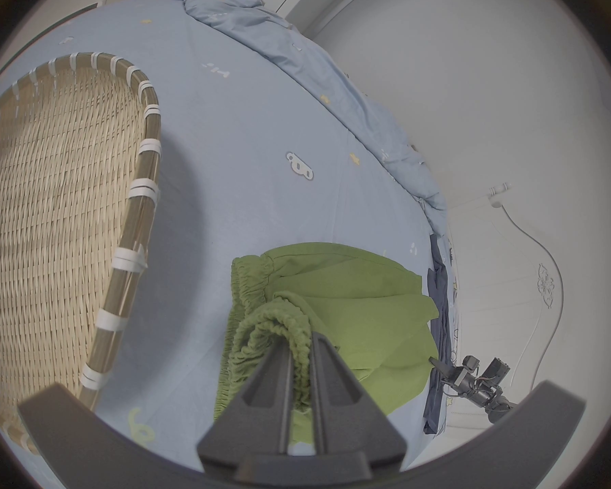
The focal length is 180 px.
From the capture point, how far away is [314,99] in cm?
35.0

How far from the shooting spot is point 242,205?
17.2 cm

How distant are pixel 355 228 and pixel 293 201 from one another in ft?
0.421

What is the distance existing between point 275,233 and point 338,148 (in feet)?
0.852

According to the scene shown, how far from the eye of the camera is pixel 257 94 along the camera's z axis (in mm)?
233

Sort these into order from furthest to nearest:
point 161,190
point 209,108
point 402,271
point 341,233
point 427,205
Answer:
1. point 427,205
2. point 402,271
3. point 341,233
4. point 209,108
5. point 161,190

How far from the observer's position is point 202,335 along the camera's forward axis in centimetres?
11.9

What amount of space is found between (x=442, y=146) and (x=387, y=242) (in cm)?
150.3

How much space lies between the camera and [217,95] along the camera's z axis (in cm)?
18.2

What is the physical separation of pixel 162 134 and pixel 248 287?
17.9 centimetres

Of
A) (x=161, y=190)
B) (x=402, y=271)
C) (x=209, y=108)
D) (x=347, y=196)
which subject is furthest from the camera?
(x=402, y=271)

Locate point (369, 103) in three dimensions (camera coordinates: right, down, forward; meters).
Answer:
(0.227, -0.495, 0.497)

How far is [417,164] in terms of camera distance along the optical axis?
1.889ft

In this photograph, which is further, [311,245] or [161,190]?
[311,245]

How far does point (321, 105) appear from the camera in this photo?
362 mm

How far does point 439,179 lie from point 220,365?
1.853m

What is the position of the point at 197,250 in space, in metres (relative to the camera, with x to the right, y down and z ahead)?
(-0.091, 0.005, 0.134)

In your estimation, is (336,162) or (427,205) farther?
(427,205)

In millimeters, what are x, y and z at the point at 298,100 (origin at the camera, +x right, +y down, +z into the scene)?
(-13, -298, 305)

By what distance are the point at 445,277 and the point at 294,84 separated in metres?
0.812

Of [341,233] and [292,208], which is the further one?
[341,233]

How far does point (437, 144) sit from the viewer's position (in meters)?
1.156

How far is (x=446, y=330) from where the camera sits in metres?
0.580
